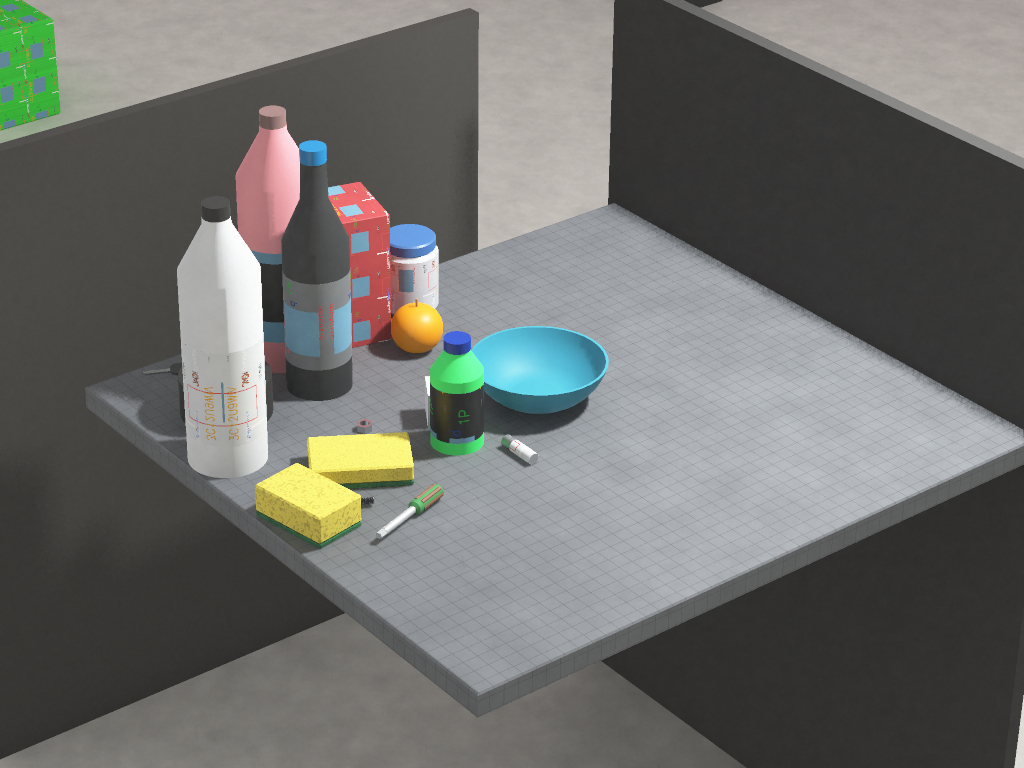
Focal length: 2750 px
The sponge at x=308, y=505 is how far from the camera? (in feet) No need to be exact. Leave out the unit. -> 9
Tell me the distance from the viewpoint to pixel x=257, y=360. (in feet) No need to be exact. Leave out the unit. -> 10
I want to know how far the battery at x=519, y=449 is from the camera. (in feet) No need to be exact. Leave out the unit. -> 10
So how far is the sponge at x=308, y=505 from the battery at x=519, y=449? (in feet) No need to be exact. Leave out the unit. -> 1
What's the distance between the bottle at x=457, y=398 and the jar at x=413, y=266? (in feet) No need to be exact. Leave out the unit. -> 1
distance from camera to the bottle at x=457, y=398? (in feet) No need to be exact. Leave out the unit. -> 10
checking depth order, pixel x=811, y=653 or pixel x=277, y=487 nearer the camera? -> pixel x=277, y=487
